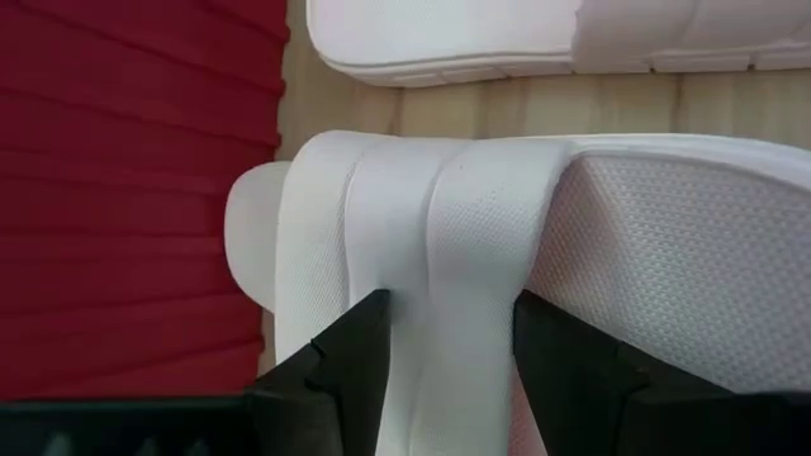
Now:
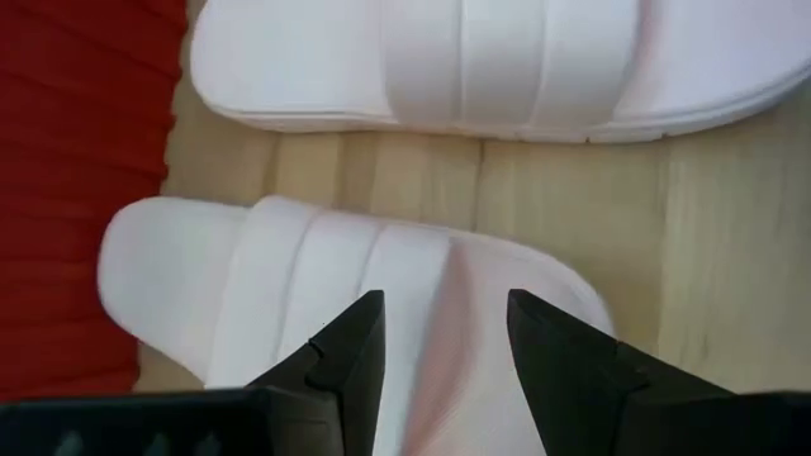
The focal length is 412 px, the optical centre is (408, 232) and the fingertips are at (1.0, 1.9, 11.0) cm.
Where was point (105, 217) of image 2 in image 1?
[225, 188]
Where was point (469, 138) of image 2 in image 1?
[661, 74]
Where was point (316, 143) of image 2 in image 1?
[447, 95]
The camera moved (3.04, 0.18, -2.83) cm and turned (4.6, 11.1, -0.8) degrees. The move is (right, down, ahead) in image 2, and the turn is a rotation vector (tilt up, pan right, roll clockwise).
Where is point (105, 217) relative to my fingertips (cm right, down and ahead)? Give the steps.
Match in image 1: (225, 188)
Lens distortion: small, but there's too little parallax to triangulate reliably
Estimated depth: about 21.9 cm
Right of the camera: about -16.3 cm
Down from the camera: about -0.8 cm
From the fingertips = (right, down, depth) - fingertips = (-16.3, -0.8, 21.9) - (1.0, 1.9, 11.0) = (-17.3, -2.7, 10.9) cm
If I closed now, would that point be between the fingertips? no
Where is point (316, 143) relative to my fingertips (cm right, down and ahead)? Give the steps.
Match in image 1: (447, 95)
Lens distortion: small
Without the rotation = (447, 95) rotated by (-4.6, -11.1, 0.8) degrees = (369, 131)
Shift in x = 369 - 316 = 53 px
Pixels from centre = 369 - 408 = -39 px
Depth = (focal length * move right - pixels from centre * move ahead) / shift = (412 * 3.04 - (-39) * (-2.83)) / 53 = (1252.48 - 110.37) / 53 = 1142.11 / 53 = 21.5 cm
Right of the camera = (x - centre x) * depth / focal length = (316 - 408) * 21.5 / 412 = -4.8 cm
Down from the camera = (y - centre y) * depth / focal length = (143 - 232) * 21.5 / 412 = -4.6 cm
From the fingertips = (right, down, depth) - fingertips = (-4.8, -4.6, 21.5) - (1.0, 1.9, 11.0) = (-5.8, -6.5, 10.5) cm
If I closed now, would that point be between the fingertips? no
